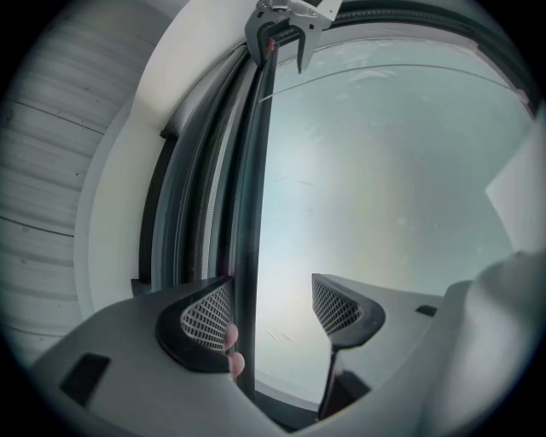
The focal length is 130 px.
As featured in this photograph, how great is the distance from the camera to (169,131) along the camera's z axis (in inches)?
22.01

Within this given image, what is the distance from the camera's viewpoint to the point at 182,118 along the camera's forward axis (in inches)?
19.28
